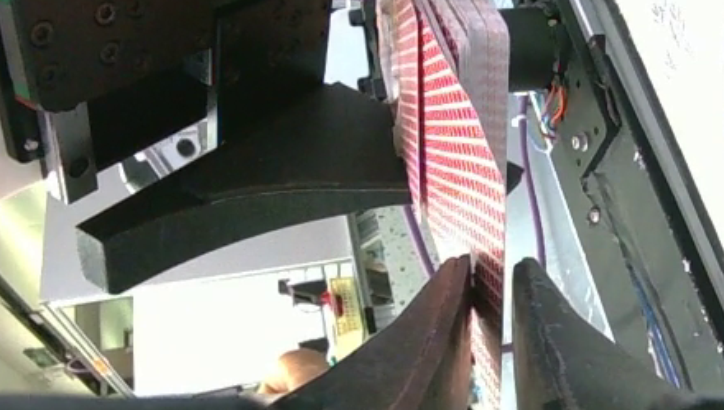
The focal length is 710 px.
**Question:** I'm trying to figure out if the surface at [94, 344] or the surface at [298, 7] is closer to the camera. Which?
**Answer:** The surface at [298, 7].

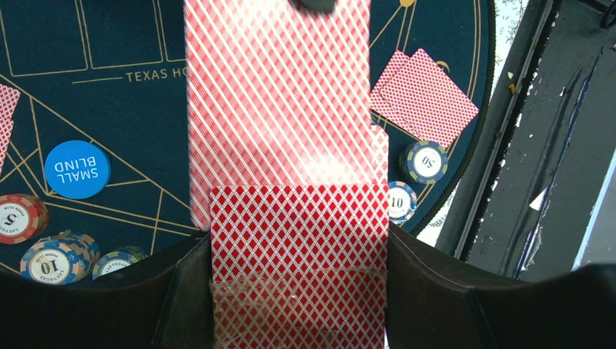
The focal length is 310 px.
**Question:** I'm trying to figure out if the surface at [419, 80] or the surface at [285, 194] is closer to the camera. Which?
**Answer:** The surface at [285, 194].

